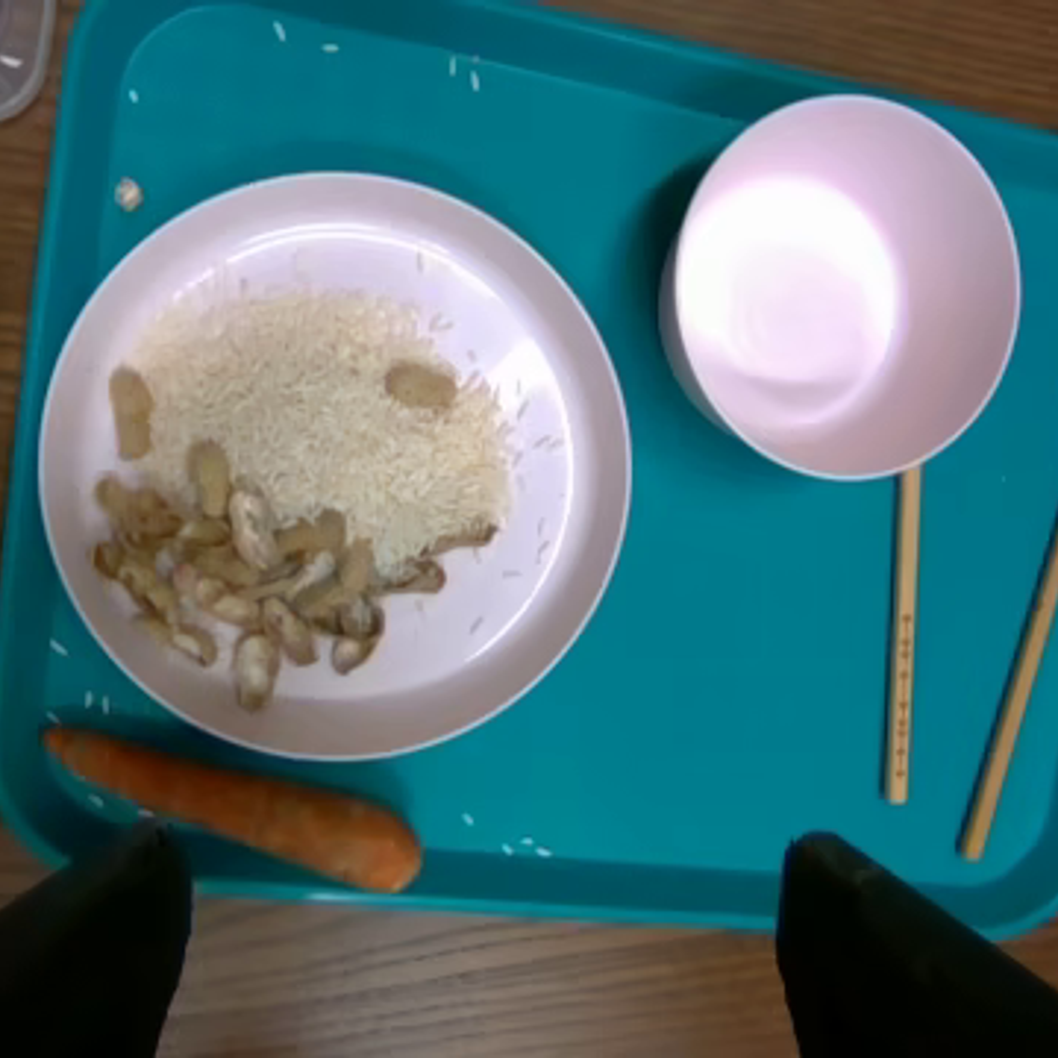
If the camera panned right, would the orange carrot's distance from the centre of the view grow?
yes
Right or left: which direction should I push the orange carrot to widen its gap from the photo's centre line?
left
